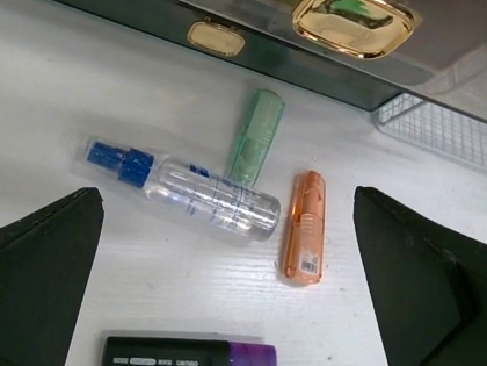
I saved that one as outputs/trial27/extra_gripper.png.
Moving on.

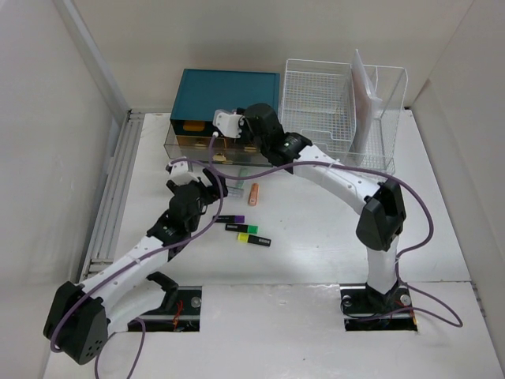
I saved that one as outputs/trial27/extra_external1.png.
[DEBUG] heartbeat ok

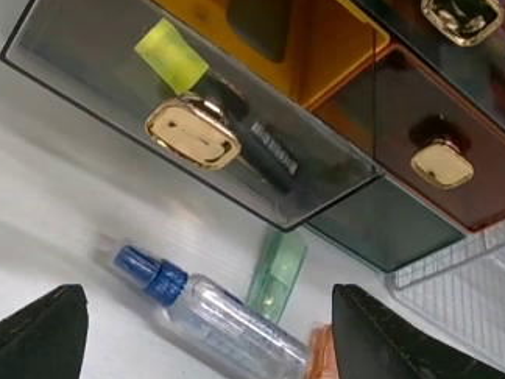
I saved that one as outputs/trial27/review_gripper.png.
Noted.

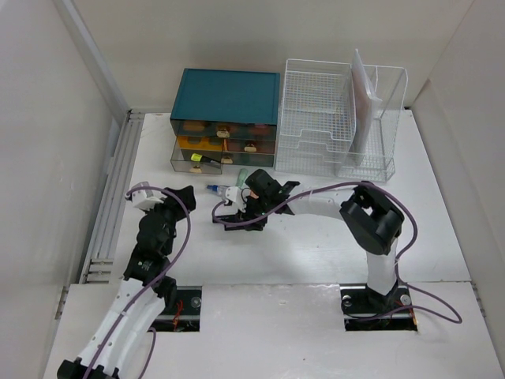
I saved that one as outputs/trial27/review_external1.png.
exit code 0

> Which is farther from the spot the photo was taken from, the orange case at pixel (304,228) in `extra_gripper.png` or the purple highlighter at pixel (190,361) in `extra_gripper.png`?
The orange case
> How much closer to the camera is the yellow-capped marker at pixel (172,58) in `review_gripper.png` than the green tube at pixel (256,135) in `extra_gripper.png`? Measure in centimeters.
4.9 centimetres
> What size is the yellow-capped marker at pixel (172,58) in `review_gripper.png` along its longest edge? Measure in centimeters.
3.3 centimetres
